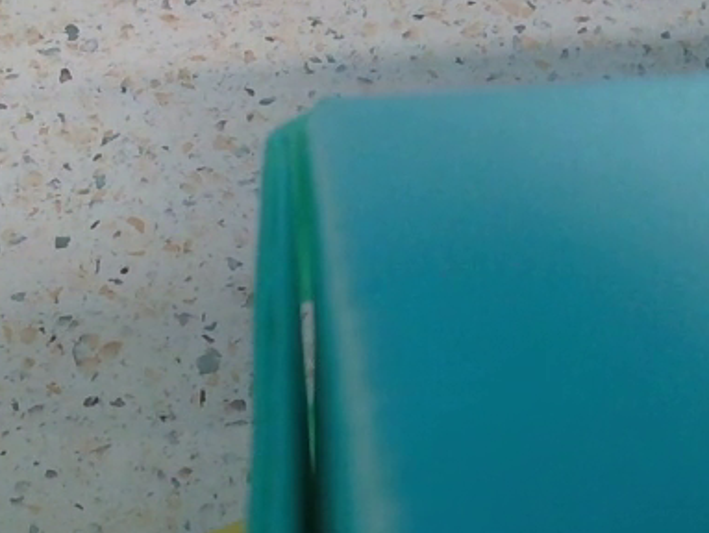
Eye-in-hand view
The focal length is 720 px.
Which sits in front relative to the camera, the spot at pixel (154, 63) or the spot at pixel (139, 424)?
the spot at pixel (139, 424)

Which is the more distant of the spot at pixel (376, 0) and the spot at pixel (56, 173)?
the spot at pixel (376, 0)

10in — is the spot at pixel (393, 97) closer than that to the camera?
yes

Tell which is farther away: the spot at pixel (223, 328) or the spot at pixel (313, 23).
the spot at pixel (313, 23)

Distance between the spot at pixel (223, 328) and the spot at pixel (393, 97) please
(in inches)
2.5in

I'm wondering how far the spot at pixel (154, 63) is from the spot at pixel (376, 0). (in inches)
2.1in

